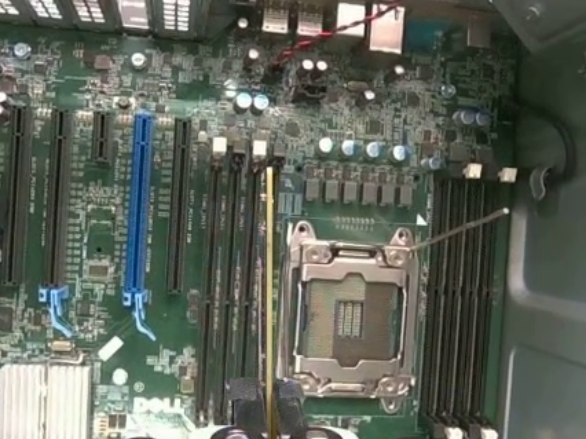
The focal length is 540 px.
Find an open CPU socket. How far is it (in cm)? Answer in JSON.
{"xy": [351, 313], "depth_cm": 29.7}
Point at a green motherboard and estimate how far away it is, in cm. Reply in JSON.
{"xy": [99, 237], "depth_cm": 28.4}
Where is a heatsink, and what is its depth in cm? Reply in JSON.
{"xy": [44, 403], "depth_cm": 27.6}
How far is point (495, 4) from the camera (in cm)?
25.5
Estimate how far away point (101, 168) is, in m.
0.283
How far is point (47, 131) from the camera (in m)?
0.279
